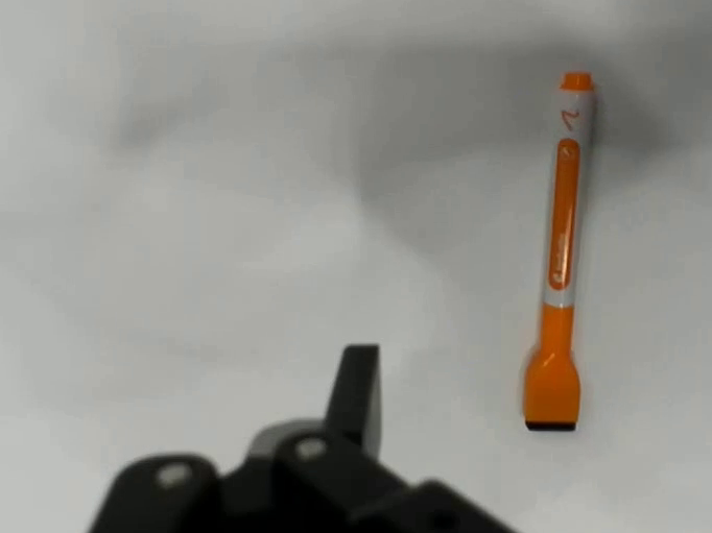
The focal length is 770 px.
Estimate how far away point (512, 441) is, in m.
0.294
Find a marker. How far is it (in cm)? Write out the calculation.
Position in the image: (552, 389)
Endpoints: (550, 429), (567, 73)
Size in pixels = sqrt((567 - 550)^2 + (429 - 73)^2) = 356 px
Actual size: about 12.5 cm
Depth = focal length * actual size / size in pixels = 770 * 12.5 / 356 = 27.0 cm
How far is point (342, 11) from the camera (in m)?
0.242
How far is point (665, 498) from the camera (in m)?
0.303
